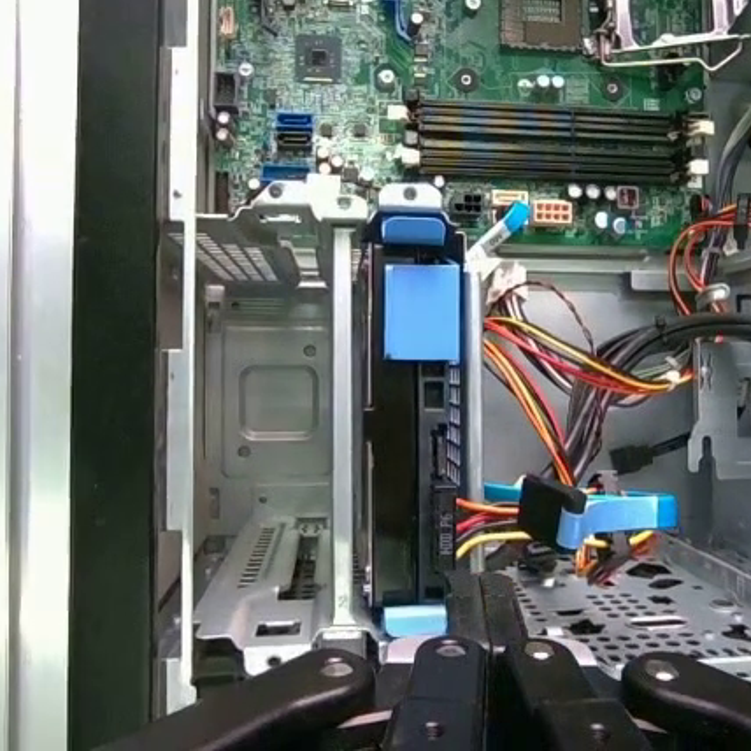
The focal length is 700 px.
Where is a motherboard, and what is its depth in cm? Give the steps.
Pixel: (402, 44)
Edge pixels: (213, 78), (704, 78)
Span in pixels = 704 − 213 = 491 px
Actual span ≈ 24.7 cm
Depth = focal length × actual span / span in pixels = 700 × 24.7 / 491 = 35.2 cm
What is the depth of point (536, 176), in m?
0.341
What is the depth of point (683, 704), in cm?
9.8
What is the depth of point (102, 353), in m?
0.165
